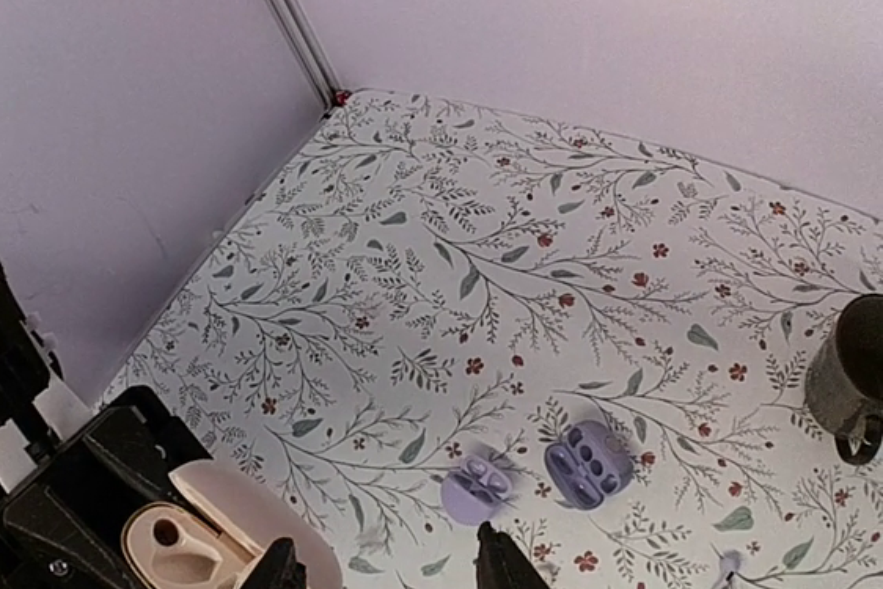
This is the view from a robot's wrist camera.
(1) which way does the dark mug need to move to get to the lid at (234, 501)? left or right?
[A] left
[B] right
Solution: A
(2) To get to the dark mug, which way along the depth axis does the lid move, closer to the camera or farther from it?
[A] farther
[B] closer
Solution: A
